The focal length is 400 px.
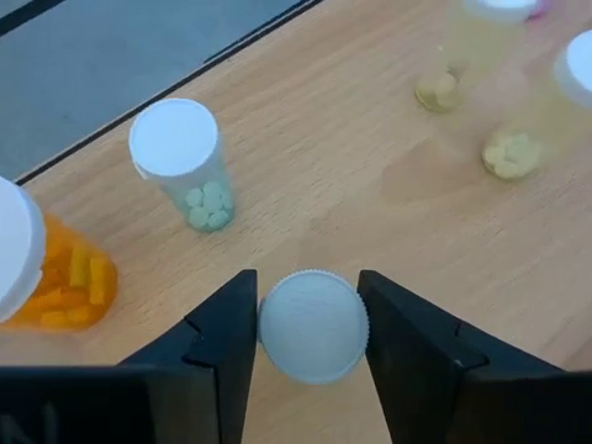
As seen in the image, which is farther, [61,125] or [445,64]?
[61,125]

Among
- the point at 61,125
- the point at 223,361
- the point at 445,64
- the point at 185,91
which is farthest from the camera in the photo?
the point at 61,125

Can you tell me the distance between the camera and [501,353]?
0.214 ft

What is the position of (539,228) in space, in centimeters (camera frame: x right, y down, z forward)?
(10.3, 0.3, 17.5)

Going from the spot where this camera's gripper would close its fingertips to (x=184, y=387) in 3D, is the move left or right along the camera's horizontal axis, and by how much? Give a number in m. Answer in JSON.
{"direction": "left", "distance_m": 0.017}

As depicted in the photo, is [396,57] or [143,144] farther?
[396,57]

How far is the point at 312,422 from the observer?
148 mm

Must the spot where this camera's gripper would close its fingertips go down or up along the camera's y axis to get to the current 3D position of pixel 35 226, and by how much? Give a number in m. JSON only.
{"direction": "up", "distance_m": 0.019}

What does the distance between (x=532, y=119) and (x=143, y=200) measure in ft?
0.512

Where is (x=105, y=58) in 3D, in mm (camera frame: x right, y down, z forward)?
(-632, -542, 1283)

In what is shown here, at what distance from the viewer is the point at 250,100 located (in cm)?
19.0

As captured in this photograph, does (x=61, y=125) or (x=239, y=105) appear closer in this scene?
(x=239, y=105)

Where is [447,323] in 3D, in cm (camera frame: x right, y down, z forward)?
(2.8, 1.9, 7.5)

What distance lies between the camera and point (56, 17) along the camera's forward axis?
133.2cm

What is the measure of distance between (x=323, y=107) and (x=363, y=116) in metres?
0.019

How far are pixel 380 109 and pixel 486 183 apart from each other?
0.058m

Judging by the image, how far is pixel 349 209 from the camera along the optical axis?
0.574 feet

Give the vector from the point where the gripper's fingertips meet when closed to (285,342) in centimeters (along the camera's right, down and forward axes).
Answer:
(-0.6, 0.9, -1.3)

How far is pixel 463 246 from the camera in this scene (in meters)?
0.171

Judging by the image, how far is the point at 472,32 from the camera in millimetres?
146

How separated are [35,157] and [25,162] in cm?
3.2

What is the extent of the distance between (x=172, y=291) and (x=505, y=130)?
5.93 inches

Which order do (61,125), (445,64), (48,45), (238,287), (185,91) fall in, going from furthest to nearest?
(48,45) → (61,125) → (185,91) → (445,64) → (238,287)

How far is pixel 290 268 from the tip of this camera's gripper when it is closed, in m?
0.056

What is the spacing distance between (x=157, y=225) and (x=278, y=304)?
92mm

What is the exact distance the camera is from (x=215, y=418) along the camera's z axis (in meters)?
0.063

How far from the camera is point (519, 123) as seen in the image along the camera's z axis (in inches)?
6.11
